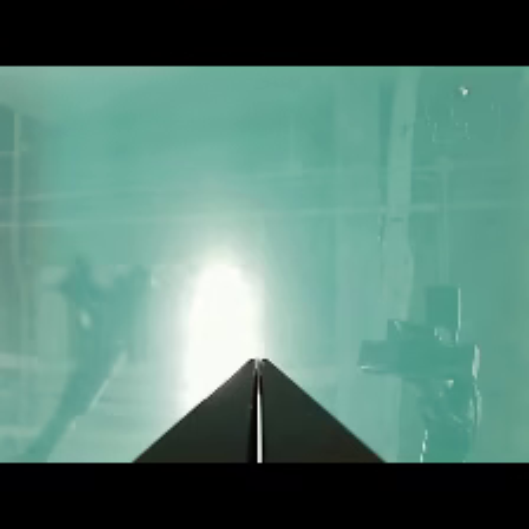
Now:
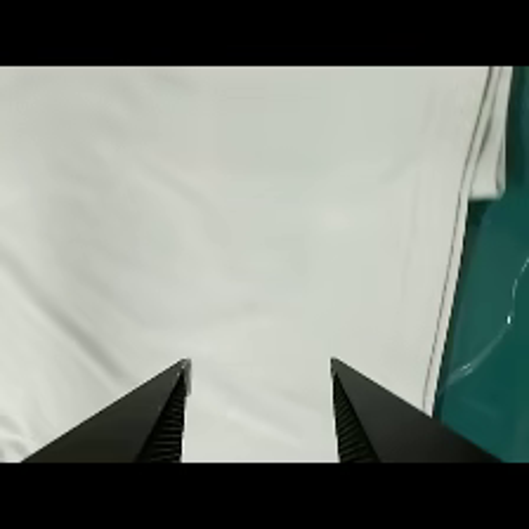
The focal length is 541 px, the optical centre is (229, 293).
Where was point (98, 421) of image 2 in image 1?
on the gripper
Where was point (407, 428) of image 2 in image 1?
on the gripper
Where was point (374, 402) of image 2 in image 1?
on the gripper
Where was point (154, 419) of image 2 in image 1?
on the gripper
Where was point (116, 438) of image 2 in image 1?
on the gripper
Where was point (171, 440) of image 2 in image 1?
on the gripper
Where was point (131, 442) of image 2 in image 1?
on the gripper
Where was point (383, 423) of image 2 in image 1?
on the gripper
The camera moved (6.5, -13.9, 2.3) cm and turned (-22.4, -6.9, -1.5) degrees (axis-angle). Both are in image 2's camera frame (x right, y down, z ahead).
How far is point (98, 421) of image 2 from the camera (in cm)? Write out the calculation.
In image 1: it moves with the camera, so can't triangulate
Depth: about 12.0 cm
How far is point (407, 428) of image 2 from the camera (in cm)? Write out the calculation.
In image 1: it moves with the camera, so can't triangulate
Depth: about 12.0 cm
